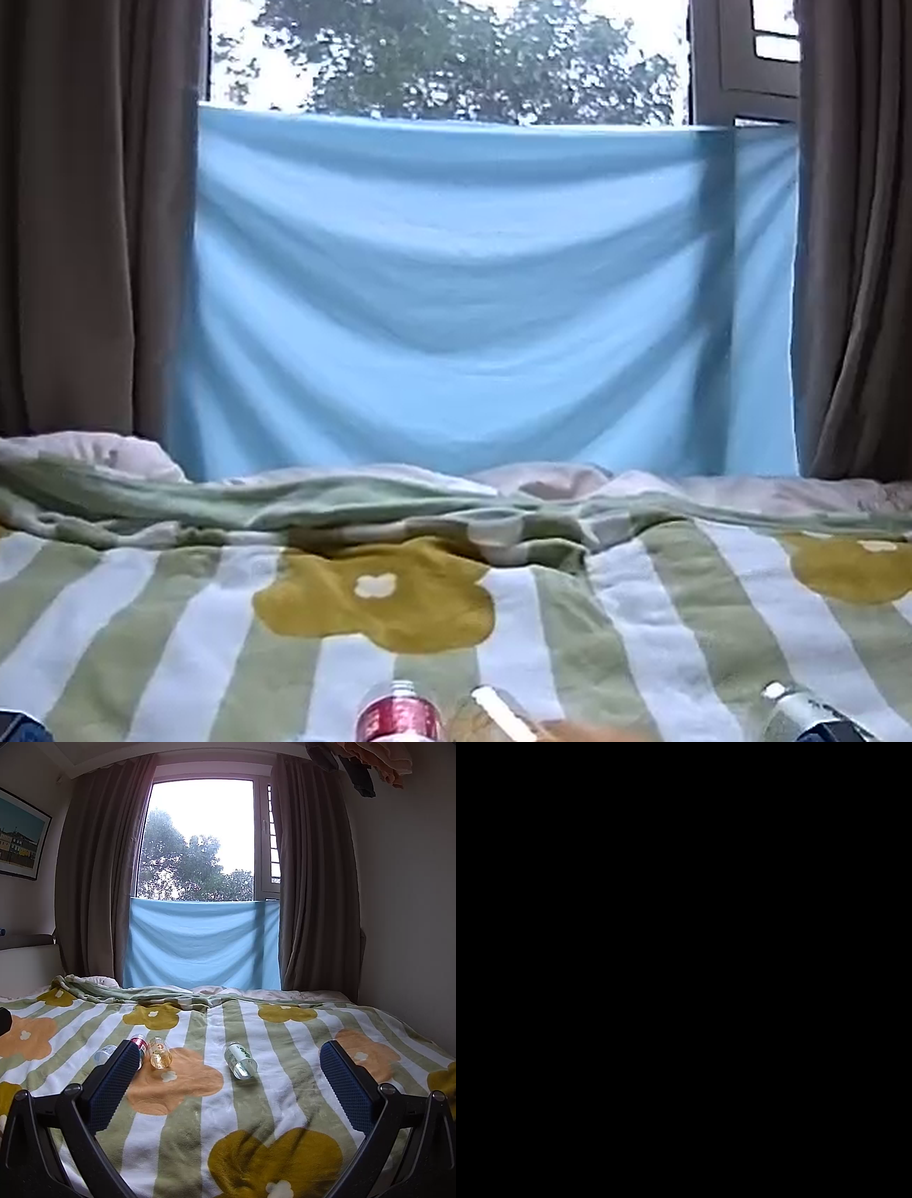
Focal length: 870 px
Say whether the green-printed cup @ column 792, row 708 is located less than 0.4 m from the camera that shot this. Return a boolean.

False

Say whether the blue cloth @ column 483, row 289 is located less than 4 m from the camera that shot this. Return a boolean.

True

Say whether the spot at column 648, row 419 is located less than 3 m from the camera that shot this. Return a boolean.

True

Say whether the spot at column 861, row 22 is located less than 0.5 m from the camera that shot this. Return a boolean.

False

